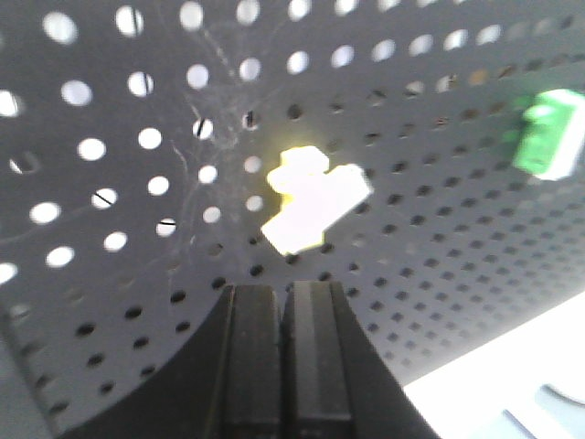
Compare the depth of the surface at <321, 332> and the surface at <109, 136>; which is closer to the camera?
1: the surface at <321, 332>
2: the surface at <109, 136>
1
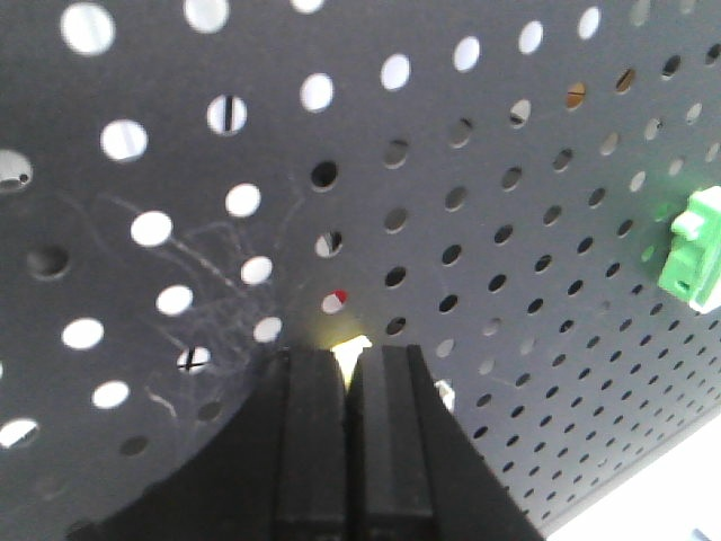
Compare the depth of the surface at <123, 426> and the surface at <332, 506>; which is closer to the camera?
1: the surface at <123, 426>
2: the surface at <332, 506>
2
